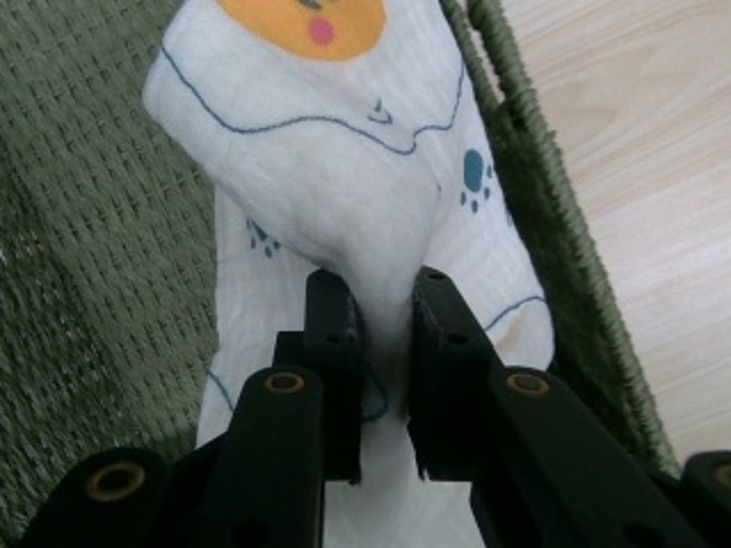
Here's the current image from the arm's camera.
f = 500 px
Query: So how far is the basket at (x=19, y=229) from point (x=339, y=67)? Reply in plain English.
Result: The estimated distance from point (x=339, y=67) to the basket at (x=19, y=229) is 25.1 centimetres.
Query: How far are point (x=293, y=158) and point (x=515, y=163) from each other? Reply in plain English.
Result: A string stretched from point (x=293, y=158) to point (x=515, y=163) would measure 12.1 centimetres.
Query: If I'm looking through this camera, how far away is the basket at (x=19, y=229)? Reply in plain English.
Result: From the lens, the basket at (x=19, y=229) is about 27.2 centimetres away.
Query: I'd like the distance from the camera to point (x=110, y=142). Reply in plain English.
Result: Seen from the camera, point (x=110, y=142) lies at a depth of 28.1 centimetres.
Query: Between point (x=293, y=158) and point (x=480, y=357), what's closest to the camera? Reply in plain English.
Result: Between point (x=293, y=158) and point (x=480, y=357), the one closer to the camera is point (x=480, y=357).
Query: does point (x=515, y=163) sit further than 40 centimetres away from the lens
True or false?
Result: False
